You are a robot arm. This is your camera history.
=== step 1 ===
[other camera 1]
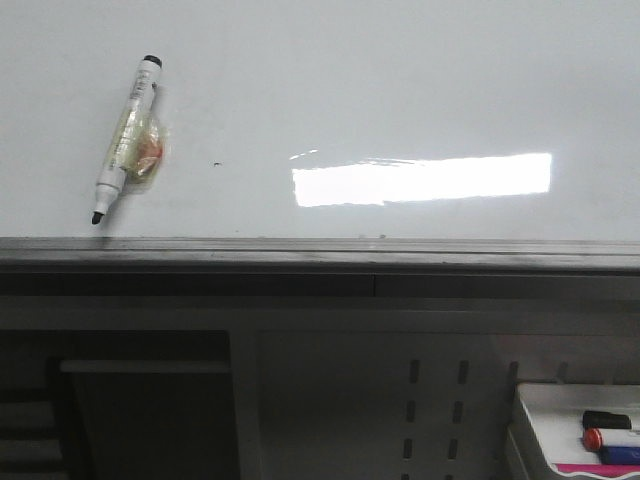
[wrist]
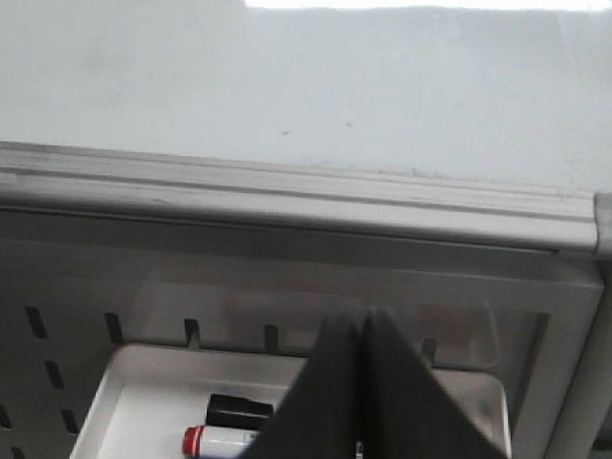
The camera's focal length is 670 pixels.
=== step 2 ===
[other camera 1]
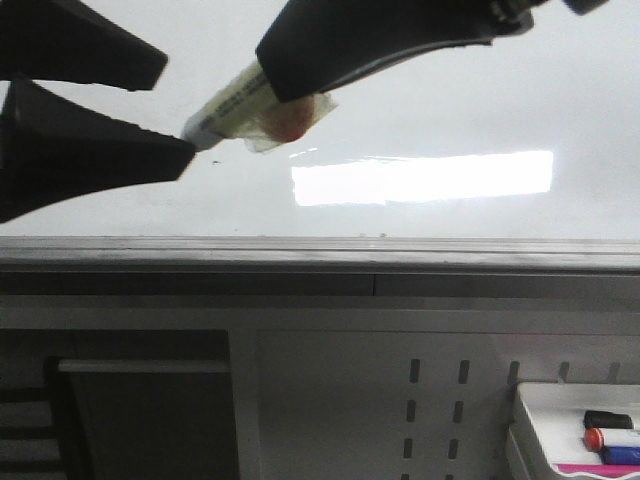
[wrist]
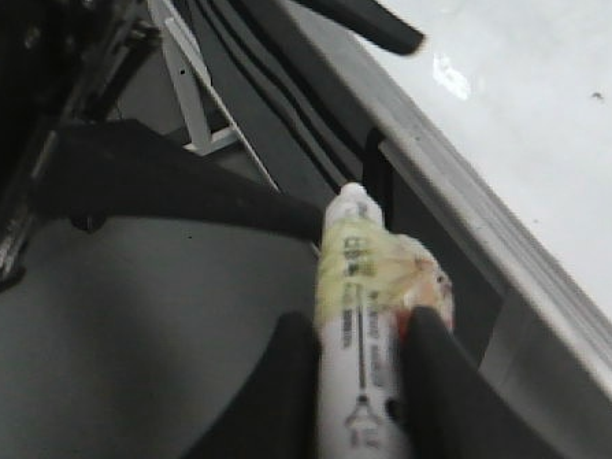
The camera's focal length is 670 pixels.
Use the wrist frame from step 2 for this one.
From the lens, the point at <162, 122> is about 127.6 cm away.
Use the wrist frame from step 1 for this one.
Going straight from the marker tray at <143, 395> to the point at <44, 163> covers 16.2 cm.
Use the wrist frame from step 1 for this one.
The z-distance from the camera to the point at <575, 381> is 32.4 cm.
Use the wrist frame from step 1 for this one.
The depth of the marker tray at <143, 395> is 35.7 cm.
